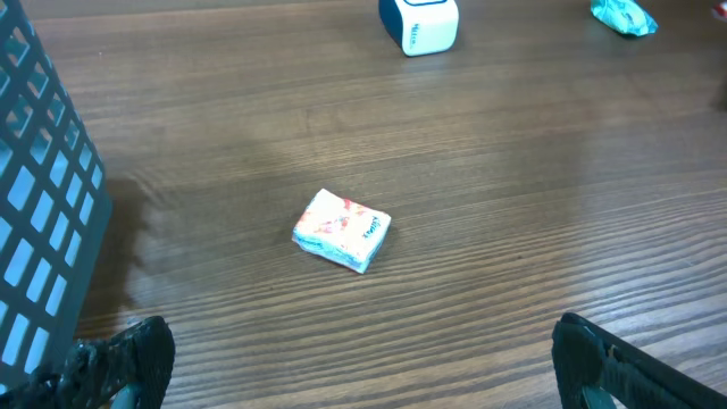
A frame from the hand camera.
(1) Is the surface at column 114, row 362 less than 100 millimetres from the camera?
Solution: Yes
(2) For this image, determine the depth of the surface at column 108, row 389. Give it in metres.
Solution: Roughly 0.070 metres
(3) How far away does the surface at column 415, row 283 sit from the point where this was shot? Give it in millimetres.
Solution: Roughly 319 millimetres
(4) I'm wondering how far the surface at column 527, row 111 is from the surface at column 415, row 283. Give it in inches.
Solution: Roughly 11.7 inches
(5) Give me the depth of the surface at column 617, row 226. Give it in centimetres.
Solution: Roughly 37.2 centimetres
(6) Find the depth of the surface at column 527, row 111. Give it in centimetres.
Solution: Roughly 47.7 centimetres
